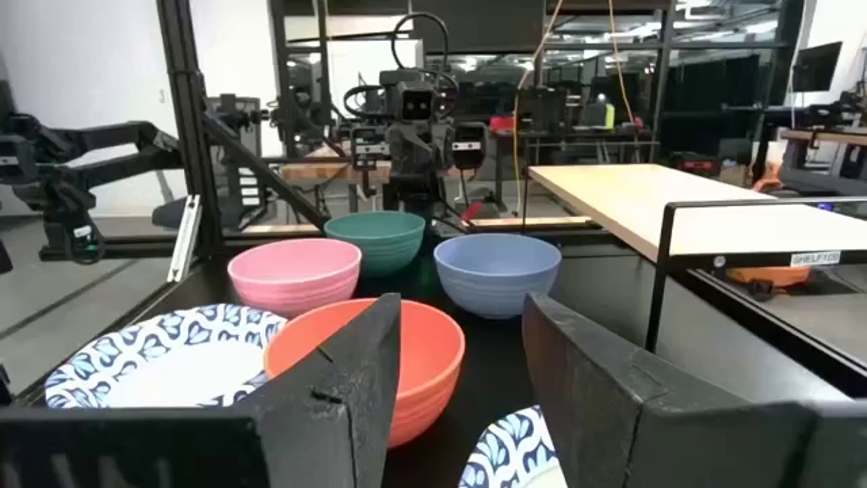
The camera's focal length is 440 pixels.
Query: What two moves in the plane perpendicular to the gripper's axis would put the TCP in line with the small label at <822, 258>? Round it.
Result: Right: 24 cm and down: 5 cm
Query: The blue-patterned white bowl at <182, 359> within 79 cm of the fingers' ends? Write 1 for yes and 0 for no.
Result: 1
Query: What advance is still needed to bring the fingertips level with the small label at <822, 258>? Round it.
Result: Around 17 cm
